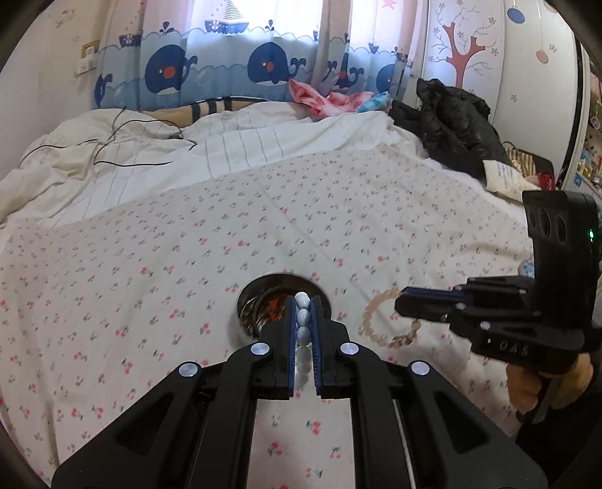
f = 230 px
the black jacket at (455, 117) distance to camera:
67.0 cm.
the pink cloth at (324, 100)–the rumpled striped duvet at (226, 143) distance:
53.4 cm.
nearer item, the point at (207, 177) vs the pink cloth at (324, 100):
The point at (207, 177).
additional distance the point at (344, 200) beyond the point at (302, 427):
28.6 cm.
